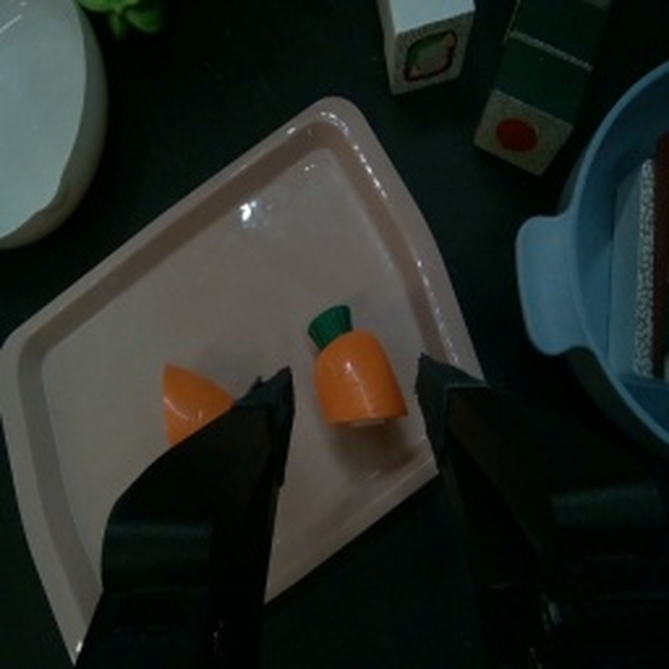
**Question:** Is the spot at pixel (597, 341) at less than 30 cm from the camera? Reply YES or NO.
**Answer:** YES

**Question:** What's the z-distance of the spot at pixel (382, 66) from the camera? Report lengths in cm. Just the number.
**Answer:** 22.2

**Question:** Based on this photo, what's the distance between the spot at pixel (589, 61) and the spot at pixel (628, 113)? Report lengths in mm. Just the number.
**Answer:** 26

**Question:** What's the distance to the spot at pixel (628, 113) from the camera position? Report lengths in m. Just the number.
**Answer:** 0.163

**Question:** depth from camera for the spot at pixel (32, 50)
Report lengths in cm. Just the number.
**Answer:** 22.7

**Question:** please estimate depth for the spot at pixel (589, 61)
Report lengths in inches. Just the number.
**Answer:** 6.9

